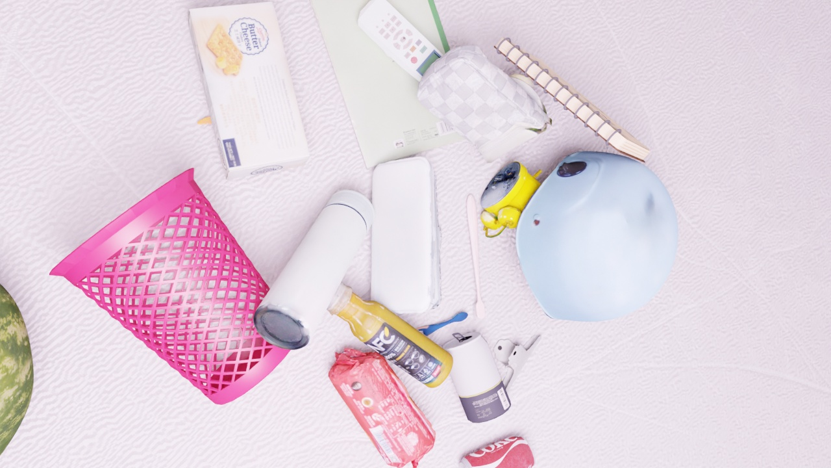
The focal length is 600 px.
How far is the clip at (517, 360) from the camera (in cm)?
86.0
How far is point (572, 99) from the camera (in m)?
0.798
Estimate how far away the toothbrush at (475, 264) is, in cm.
86.2
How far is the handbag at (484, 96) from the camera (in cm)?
82.0
